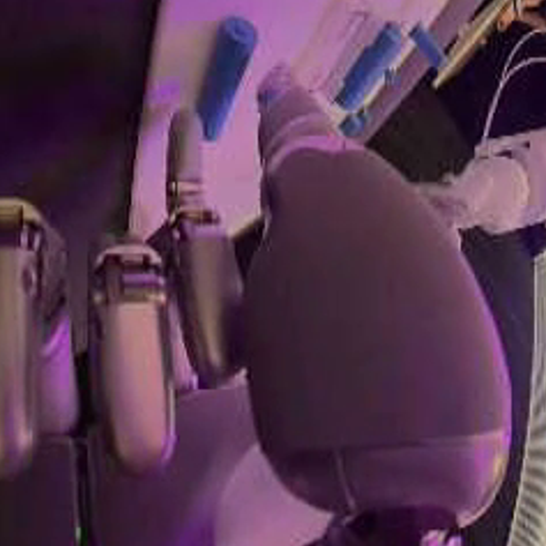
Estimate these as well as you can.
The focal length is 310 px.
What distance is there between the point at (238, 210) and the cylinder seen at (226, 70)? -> 219 millimetres
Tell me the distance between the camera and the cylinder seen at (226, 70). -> 110 millimetres
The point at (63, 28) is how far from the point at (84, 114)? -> 33 millimetres
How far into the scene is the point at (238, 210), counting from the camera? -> 328 millimetres
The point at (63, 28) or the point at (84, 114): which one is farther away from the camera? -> the point at (84, 114)
